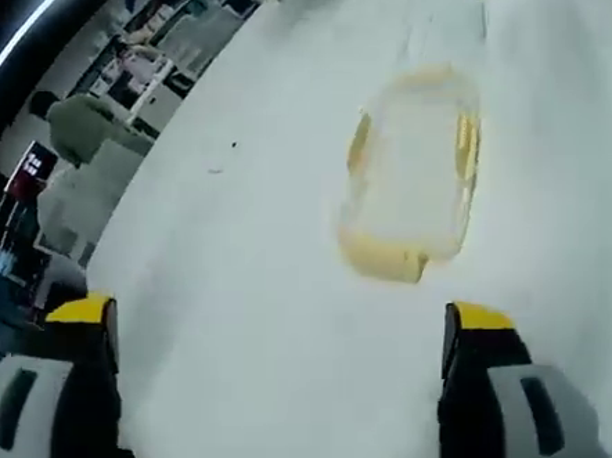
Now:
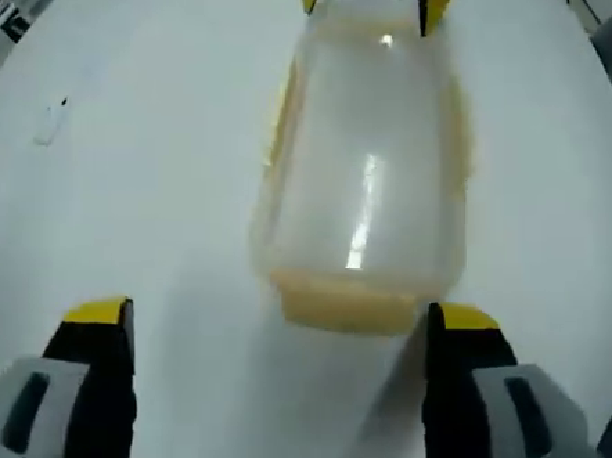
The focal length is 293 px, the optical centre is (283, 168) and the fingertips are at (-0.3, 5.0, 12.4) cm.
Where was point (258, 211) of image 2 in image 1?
[342, 204]
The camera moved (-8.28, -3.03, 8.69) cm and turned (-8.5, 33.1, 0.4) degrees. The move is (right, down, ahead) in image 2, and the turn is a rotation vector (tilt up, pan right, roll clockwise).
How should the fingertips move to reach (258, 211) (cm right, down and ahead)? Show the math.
In image 1: (342, 204)
Lens distortion: small
With the camera's turn undone = (342, 204) rotated by (8.5, -33.1, -0.4) degrees = (166, 160)
Parallax in x = 166 - 258 = -92 px
Pixels from centre = 166 - 283 = -117 px
Depth = (focal length * move right - pixels from centre * move ahead) / parallax = (293 * (-8.28) - (-117) * 8.69) / (-92) = (-2426.04 - (-1016.73)) / (-92) = -1409.31 / (-92) = 15.3 cm
Right of the camera = (x - centre x) * depth / focal length = (258 - 283) * 15.3 / 293 = -1.3 cm
Down from the camera = (y - centre y) * depth / focal length = (211 - 168) * 15.3 / 293 = 2.2 cm
Offset = (right, down, depth) - fingertips = (-1.3, 2.2, 15.3) - (-0.3, 5.0, 12.4) = (-1.0, -2.8, 2.9) cm
Would the fingertips close on that exact spot? no
